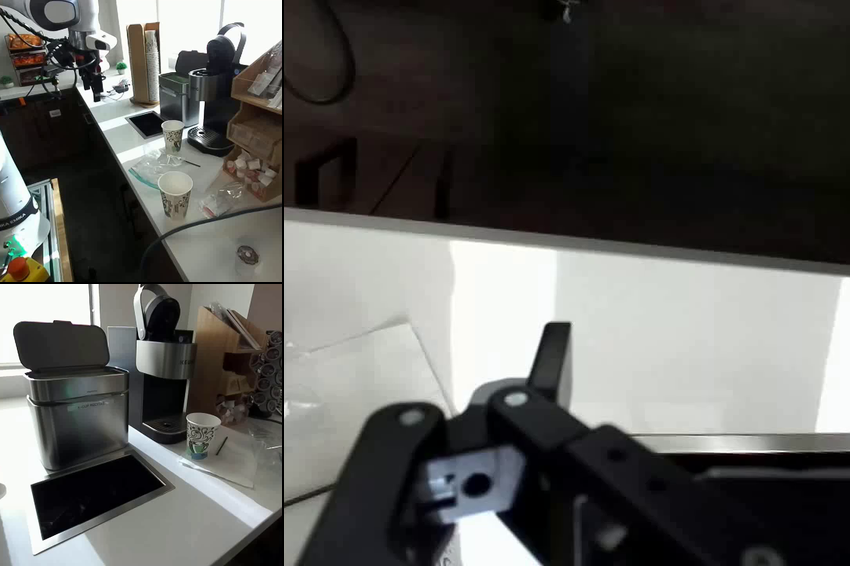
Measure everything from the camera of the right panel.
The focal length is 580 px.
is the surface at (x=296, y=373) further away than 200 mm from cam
Yes
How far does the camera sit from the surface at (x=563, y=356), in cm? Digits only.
14
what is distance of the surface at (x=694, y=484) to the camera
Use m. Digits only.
0.08
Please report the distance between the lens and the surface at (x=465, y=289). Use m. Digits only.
0.41
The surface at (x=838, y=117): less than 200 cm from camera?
Yes
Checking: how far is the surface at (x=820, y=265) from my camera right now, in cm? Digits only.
47
